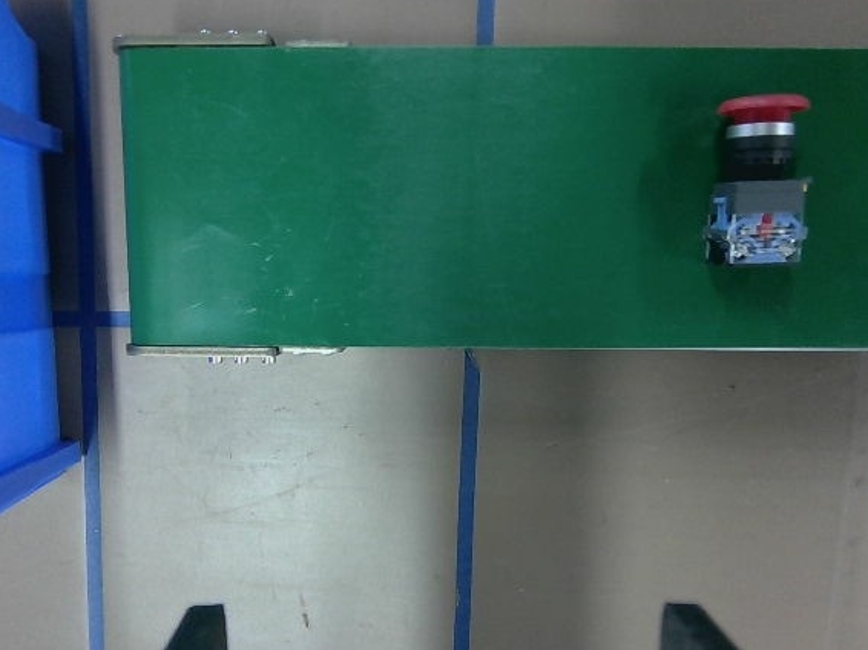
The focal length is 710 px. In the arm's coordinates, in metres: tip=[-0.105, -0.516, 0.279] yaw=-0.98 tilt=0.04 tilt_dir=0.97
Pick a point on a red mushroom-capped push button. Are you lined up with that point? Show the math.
Red mushroom-capped push button: at (756, 108)
Going straight down, the gripper lands at: (425, 419)
Gap right in the picture ≈ 0.158 m
Gap up in the picture ≈ 0.162 m
Picture right, in the arm's axes = (cos(yaw), sin(yaw)) = (cos(-0.98), sin(-0.98)) = (0.557, -0.830)
Picture up, in the arm's axes = (-sin(yaw), cos(yaw)) = (0.830, 0.557)
Move = gap right · picture right + gap up · picture up = 0.158 · (0.557, -0.830) + 0.162 · (0.830, 0.557) = (0.222, -0.041) m
New position = tip + move = (-0.105, -0.516) + (0.222, -0.041) = (0.117, -0.557) m
Distance to move = √(0.222² + (-0.041)²) = 0.226 m
Lined up (within 0.02 m)? 0.226 ≥ 0.02, so no
